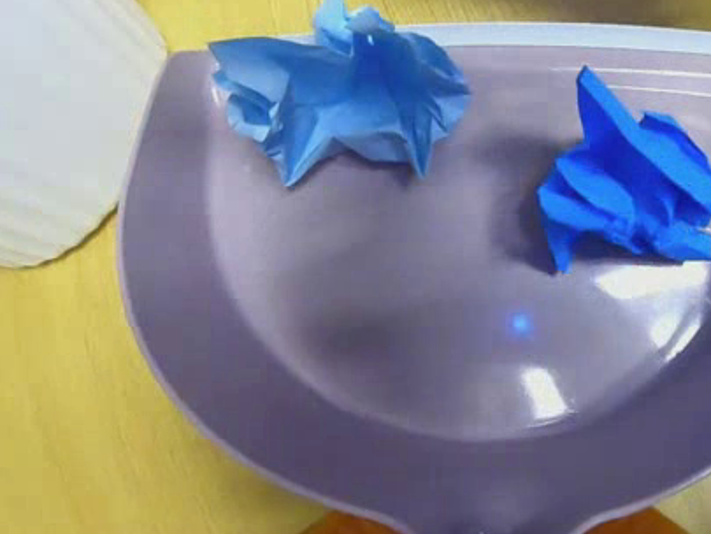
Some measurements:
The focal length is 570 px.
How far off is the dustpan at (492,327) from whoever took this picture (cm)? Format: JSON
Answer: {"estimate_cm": 14.5}
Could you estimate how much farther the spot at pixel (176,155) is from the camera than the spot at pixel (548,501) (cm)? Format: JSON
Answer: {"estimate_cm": 5.0}
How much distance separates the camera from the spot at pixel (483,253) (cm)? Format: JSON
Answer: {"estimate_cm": 15.0}
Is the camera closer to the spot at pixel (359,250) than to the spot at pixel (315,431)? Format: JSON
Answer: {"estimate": false}
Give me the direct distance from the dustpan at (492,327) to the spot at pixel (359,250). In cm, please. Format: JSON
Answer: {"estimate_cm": 4.4}
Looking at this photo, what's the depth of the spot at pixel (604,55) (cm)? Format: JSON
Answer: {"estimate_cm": 14.0}
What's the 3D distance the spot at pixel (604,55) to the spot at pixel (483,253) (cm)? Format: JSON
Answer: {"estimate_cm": 7.5}
